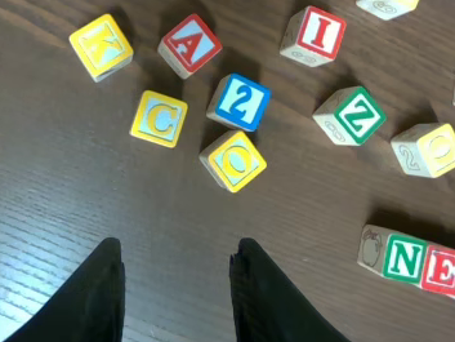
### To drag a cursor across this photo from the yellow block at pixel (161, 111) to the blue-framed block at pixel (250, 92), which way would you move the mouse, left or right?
right

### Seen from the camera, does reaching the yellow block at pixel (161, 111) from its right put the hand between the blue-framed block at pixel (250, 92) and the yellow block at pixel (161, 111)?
yes

